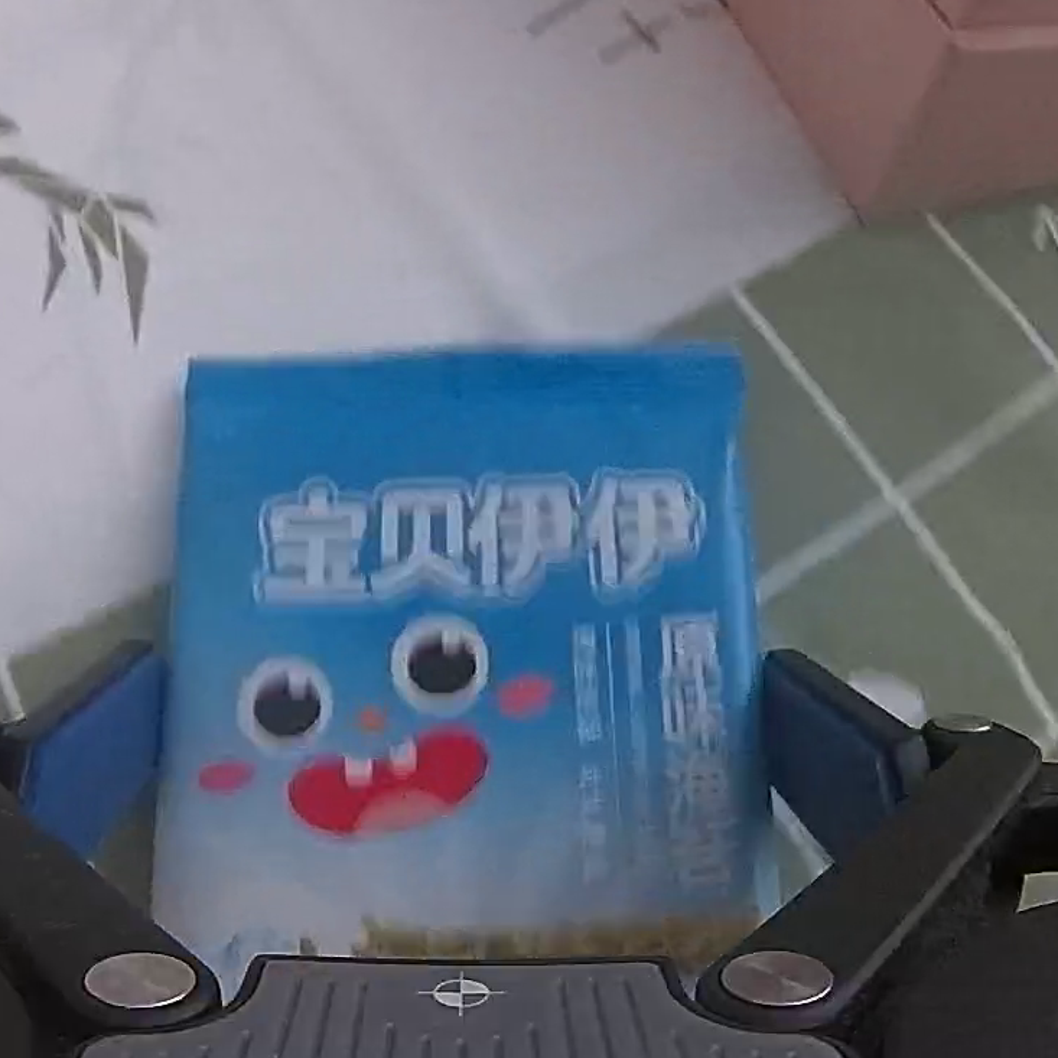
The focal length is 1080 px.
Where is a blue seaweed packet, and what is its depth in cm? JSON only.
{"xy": [465, 700], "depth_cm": 13.6}
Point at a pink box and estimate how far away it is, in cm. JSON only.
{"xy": [946, 68], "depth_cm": 15.8}
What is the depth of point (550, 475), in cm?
14.9
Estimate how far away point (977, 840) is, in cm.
7.3
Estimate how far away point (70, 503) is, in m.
0.17
